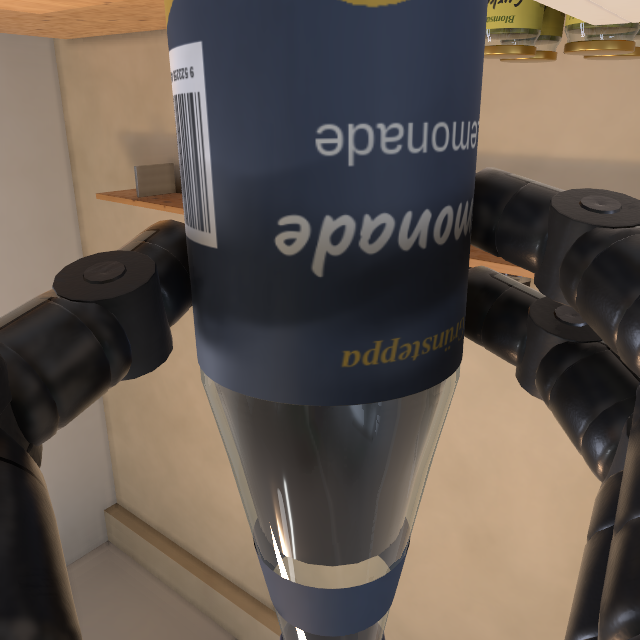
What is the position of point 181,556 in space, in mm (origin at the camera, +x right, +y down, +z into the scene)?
(-660, 1126, 2734)

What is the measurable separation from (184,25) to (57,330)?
5.3 centimetres

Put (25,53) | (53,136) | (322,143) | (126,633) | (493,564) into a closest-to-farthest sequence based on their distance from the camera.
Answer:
1. (322,143)
2. (493,564)
3. (25,53)
4. (53,136)
5. (126,633)

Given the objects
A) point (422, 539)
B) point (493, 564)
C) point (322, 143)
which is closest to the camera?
point (322, 143)

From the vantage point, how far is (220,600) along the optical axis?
2541 mm

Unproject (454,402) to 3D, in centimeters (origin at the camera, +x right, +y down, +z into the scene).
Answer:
(37.6, 23.0, 160.4)

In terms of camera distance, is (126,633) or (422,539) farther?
(126,633)

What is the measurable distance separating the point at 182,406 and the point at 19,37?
158.1 cm

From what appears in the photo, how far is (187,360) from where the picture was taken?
2337 mm

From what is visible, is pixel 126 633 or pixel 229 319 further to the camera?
pixel 126 633

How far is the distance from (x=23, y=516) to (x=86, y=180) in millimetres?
2625

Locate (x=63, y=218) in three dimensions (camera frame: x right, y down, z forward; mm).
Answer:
(-1120, -443, 2507)

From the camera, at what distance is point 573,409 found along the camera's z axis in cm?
9.8

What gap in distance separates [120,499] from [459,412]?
7.128 ft

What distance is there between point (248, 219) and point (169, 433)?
2621mm

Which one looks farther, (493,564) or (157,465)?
(157,465)

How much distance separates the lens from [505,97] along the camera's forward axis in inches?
51.15

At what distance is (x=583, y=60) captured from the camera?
3.887 ft

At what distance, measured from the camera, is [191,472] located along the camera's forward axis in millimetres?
2551

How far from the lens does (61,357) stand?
90mm

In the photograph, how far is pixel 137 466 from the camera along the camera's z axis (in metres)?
2.84

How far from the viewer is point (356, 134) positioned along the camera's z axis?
3.44 inches

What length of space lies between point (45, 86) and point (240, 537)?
6.659 feet
